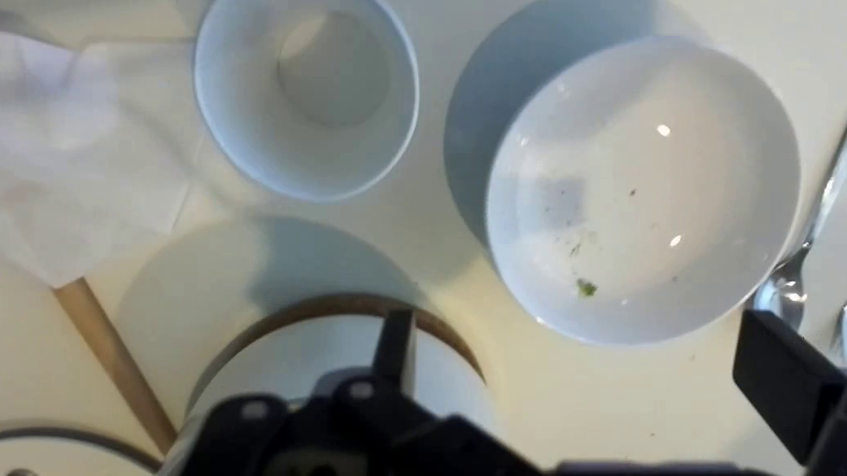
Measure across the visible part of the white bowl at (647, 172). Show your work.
Real span ≈ 17.8 cm
Edges: (498, 272), (786, 114)
Span in pixels = √((786 - 498)² + (272 - 114)²) = 328 px
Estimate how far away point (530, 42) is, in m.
0.342
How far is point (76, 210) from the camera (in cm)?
34.1
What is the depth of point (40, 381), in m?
0.381
